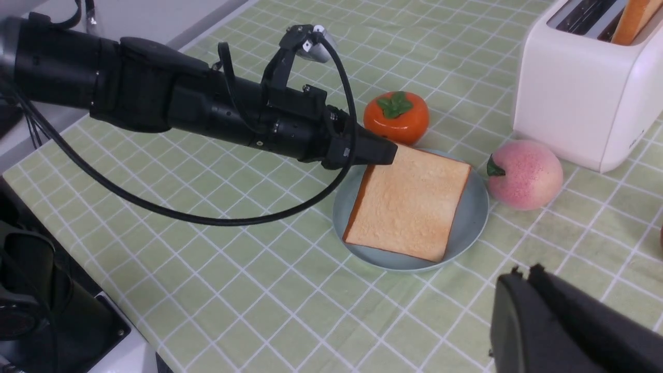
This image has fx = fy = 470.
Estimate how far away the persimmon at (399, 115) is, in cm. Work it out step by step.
Physical size ≈ 8.6 cm
Opposite edges: (369, 102), (427, 127)
Apparent size = √((427 − 369)² + (127 − 102)²) = 63 px
Depth = focal length × physical size ÷ apparent size = 470 × 8.6 ÷ 63 = 64.2 cm
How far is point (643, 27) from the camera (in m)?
0.446
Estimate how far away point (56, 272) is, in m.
0.487
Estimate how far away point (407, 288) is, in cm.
51.4
